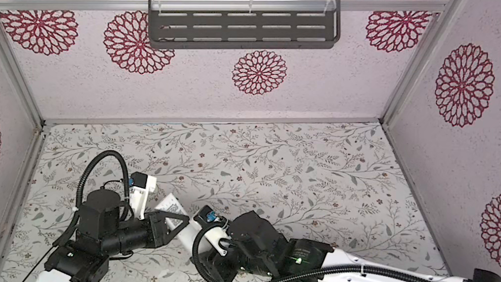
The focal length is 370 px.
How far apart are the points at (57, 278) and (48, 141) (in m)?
0.735
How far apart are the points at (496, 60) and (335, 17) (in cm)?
37.1
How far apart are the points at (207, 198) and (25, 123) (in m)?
0.667
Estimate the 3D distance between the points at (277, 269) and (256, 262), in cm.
4.6
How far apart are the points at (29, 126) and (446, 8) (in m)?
1.282
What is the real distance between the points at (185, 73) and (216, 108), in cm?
17.9
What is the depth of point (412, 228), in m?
0.986
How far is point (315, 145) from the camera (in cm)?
117.4
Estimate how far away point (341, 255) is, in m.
0.553
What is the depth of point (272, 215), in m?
1.008
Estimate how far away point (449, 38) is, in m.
0.988
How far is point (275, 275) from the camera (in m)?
0.585
